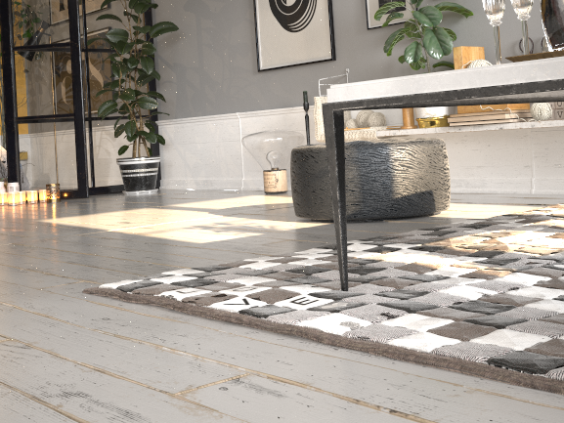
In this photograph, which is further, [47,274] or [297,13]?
[297,13]

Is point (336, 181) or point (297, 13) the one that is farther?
point (297, 13)

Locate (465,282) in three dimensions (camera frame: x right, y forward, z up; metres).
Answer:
(0.43, 2.10, -0.16)

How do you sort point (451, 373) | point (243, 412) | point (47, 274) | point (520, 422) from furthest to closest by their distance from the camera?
point (47, 274) → point (451, 373) → point (243, 412) → point (520, 422)

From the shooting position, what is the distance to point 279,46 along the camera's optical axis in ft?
20.4

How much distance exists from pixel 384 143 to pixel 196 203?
2038 mm

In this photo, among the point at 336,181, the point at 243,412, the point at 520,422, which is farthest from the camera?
the point at 336,181

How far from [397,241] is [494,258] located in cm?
49

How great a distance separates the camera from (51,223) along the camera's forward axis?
4.72 metres

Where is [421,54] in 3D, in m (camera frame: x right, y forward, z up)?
(0.84, 5.16, 0.94)

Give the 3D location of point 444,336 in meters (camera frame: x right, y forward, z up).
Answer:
(0.29, 1.62, -0.22)

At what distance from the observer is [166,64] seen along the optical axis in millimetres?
7377

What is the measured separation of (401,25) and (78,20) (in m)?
2.64

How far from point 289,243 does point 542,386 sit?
1924 mm

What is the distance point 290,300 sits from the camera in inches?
78.5

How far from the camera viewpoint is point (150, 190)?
22.8 ft

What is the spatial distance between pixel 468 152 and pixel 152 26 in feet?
9.69

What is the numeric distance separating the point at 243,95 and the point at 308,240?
351 cm

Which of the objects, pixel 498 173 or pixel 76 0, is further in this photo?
pixel 76 0

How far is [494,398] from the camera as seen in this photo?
4.26 ft

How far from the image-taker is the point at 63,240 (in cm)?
377

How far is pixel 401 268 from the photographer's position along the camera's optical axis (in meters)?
2.36

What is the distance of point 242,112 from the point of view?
6.60 m
